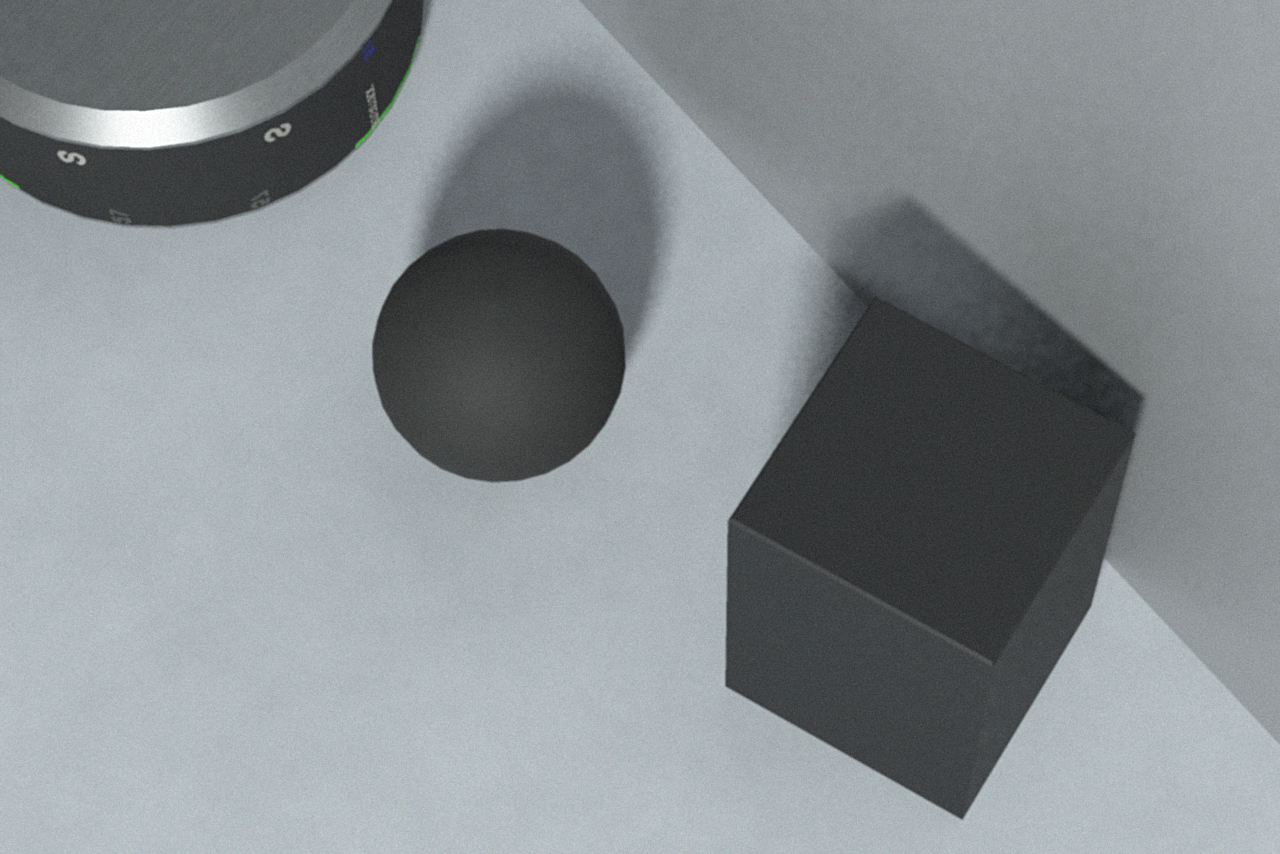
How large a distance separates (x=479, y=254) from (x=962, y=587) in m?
0.10

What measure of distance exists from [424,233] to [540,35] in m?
0.04

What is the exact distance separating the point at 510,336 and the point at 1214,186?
12.8cm

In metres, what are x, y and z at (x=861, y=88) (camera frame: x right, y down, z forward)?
(0.033, -0.050, 0.525)

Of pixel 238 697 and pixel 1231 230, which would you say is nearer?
pixel 1231 230

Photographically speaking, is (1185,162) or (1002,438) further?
(1002,438)

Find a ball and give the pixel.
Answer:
(498,355)

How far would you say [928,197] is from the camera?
1.736 feet

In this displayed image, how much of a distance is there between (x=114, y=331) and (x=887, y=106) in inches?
5.50

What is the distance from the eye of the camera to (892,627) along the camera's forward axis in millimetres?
492

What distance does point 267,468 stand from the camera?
56.9 centimetres

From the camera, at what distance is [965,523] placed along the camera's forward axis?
492 mm

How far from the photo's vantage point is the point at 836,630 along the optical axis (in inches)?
19.87

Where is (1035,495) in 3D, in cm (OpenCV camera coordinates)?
(5.5, 1.0, 49.4)

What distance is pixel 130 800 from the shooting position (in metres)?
0.55

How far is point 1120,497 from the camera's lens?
0.54 meters

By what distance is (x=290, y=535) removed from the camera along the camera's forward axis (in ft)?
1.85

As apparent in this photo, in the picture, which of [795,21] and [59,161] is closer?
[795,21]
